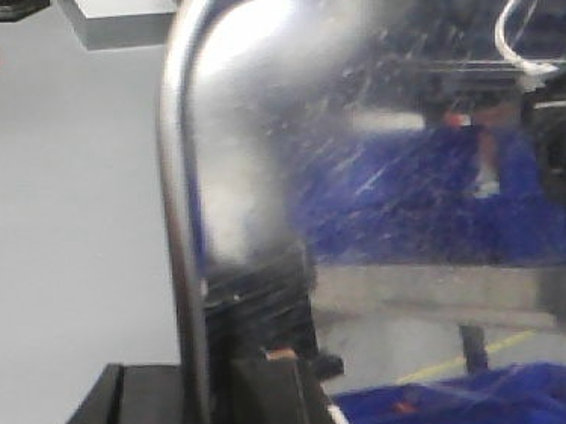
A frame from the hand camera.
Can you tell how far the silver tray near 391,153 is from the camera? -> It's roughly 16.7 cm from the lens.
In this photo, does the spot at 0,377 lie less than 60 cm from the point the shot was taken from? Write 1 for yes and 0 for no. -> 0
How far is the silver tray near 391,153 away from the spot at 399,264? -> roughly 2.8 cm
